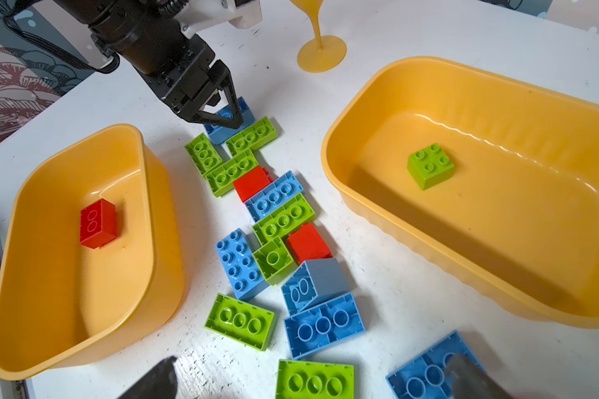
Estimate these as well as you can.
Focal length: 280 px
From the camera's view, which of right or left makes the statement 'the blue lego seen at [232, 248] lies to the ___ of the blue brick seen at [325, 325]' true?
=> Left
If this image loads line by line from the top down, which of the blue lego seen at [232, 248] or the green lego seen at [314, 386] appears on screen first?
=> The blue lego
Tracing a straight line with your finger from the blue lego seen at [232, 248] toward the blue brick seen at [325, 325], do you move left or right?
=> Right
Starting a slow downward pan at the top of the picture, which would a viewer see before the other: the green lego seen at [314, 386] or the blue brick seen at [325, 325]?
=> The blue brick
